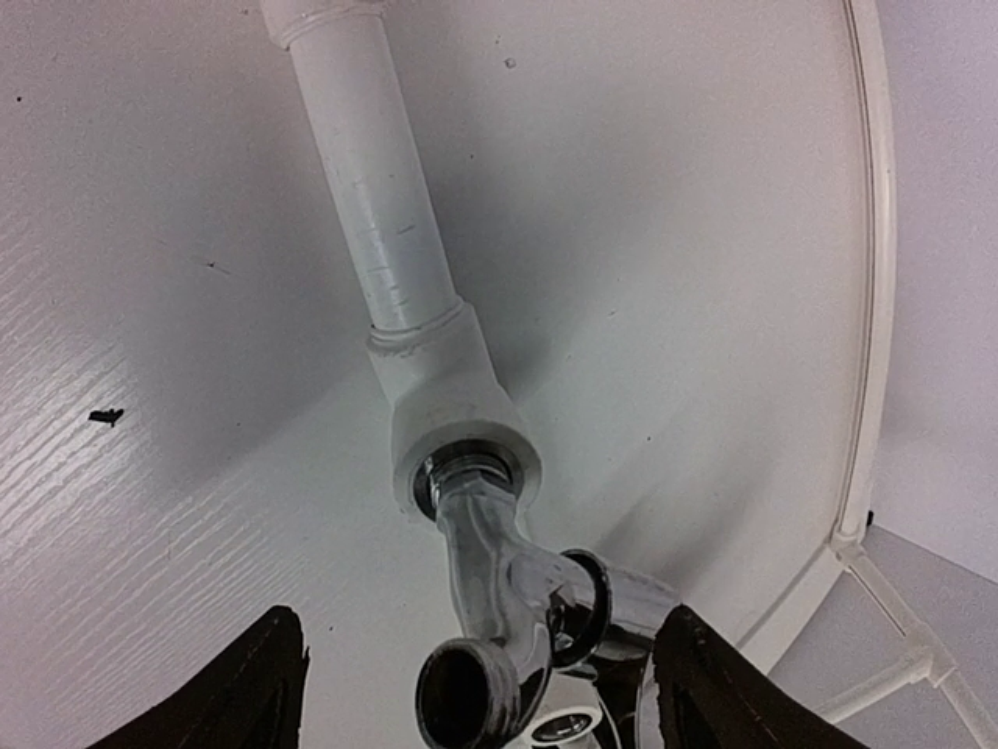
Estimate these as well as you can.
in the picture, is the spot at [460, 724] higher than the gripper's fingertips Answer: No
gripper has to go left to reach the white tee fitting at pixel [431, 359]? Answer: Yes
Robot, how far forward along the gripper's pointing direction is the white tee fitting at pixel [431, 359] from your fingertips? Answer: About 7.2 centimetres
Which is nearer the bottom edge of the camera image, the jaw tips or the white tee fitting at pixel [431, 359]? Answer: The jaw tips
